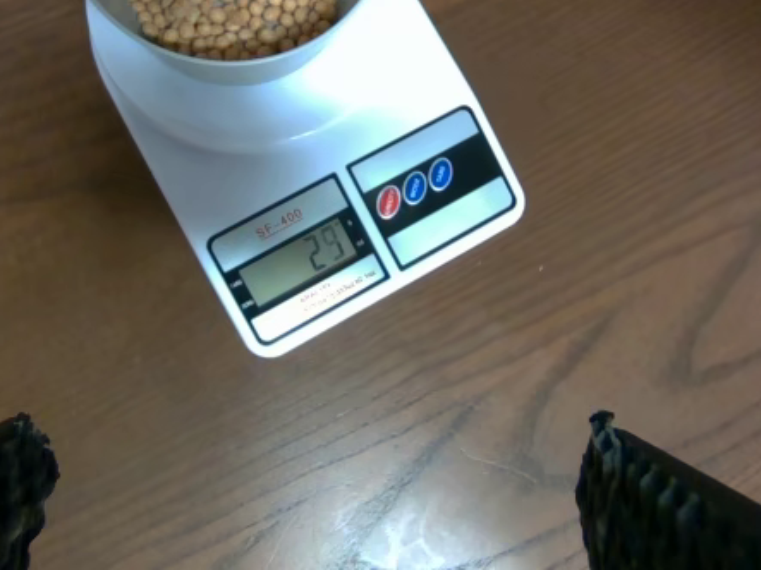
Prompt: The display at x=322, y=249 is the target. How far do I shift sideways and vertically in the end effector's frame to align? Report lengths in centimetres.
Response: Shift 0.1 cm right and 3.6 cm down.

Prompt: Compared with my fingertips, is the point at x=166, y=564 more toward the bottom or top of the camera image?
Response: The point at x=166, y=564 is nearer the bottom of the camera image than the fingertips.

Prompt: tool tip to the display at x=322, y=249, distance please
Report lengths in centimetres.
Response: I'd put it at 16.7 cm.

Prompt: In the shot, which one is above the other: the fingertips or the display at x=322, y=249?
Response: The display at x=322, y=249 appears above the fingertips in the shot.

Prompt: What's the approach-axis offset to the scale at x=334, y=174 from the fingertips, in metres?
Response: Around 0.179 m forward.

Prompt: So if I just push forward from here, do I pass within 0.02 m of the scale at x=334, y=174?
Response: yes

